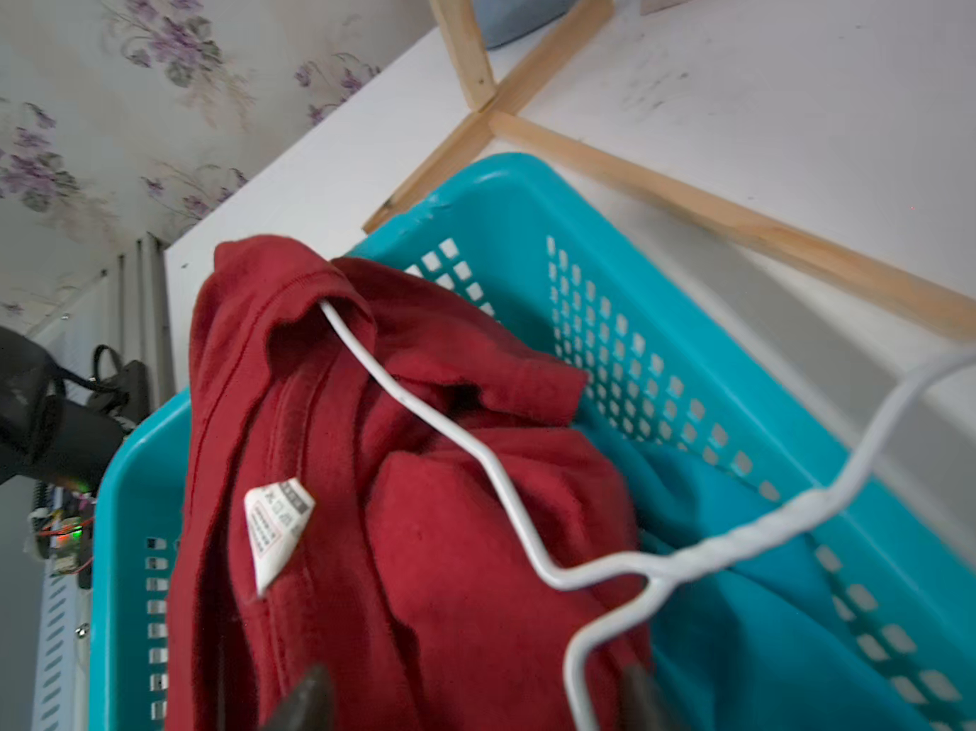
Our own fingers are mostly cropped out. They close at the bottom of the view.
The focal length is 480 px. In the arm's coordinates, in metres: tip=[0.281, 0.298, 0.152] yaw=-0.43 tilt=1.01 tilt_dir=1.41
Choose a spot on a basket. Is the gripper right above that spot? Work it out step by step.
Basket: pixel (509, 240)
Spot straight below the gripper: (487, 694)
Gap right in the picture ≈ -0.007 m, after correcting for the viewing angle (in raw pixels, the point is right of the landing spot)
Gap up in the picture ≈ 0.183 m
Picture right, in the arm's axes = (cos(yaw), sin(yaw)) = (cos(-0.43), sin(-0.43)) = (0.909, -0.417)
Picture up, in the arm's axes = (-sin(yaw), cos(yaw)) = (0.417, 0.909)
Move = gap right * picture right + gap up * picture up = -0.007 * (0.909, -0.417) + 0.183 * (0.417, 0.909) = (0.070, 0.169) m
Target = tip + move = (0.281, 0.298) + (0.070, 0.169) = (0.351, 0.467) m
Length of the move = sqrt(0.070^2 + 0.169^2) = 0.183 m
Lined up (within 0.02 m)? 0.183 >= 0.02, so no
